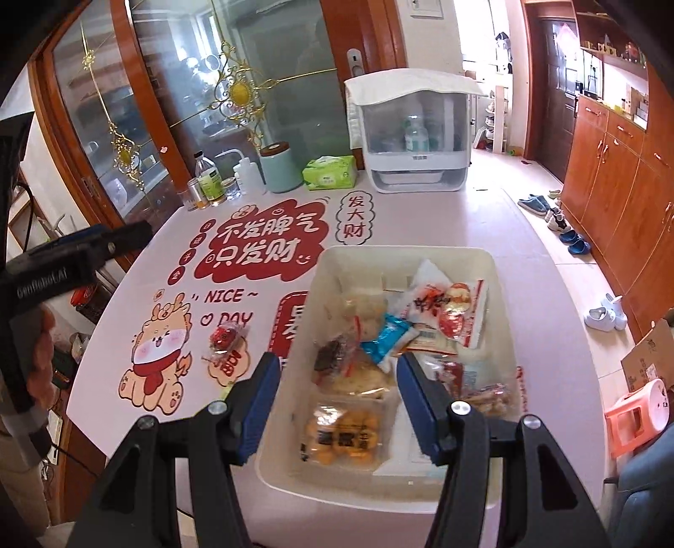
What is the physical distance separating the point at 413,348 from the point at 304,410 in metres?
0.153

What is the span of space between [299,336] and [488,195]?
0.554m

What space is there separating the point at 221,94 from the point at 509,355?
900 mm

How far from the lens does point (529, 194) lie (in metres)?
1.648

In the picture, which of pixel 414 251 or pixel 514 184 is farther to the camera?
pixel 514 184

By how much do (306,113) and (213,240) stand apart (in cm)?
44.7

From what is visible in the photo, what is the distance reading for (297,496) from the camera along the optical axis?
0.228 metres

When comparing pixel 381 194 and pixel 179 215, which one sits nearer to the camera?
pixel 381 194

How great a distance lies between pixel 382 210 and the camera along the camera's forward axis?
54.6 cm

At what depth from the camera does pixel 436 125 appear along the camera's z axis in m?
0.441

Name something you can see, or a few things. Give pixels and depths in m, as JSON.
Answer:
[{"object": "snack packets", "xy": [447, 304], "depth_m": 0.299}, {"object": "white cloth", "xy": [405, 87], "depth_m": 0.377}, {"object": "snack bin", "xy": [405, 257], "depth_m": 0.345}]

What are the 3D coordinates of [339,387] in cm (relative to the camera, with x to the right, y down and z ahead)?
(0.2, 10.8, 27.1)

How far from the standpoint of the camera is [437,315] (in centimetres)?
30.1

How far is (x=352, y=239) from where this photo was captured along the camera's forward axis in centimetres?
49.6

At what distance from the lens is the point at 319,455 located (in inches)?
8.82

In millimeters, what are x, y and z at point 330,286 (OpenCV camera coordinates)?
(-10, -5, 372)

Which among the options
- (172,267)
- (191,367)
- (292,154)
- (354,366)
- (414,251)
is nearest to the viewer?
(354,366)

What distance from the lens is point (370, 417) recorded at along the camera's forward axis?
0.234m
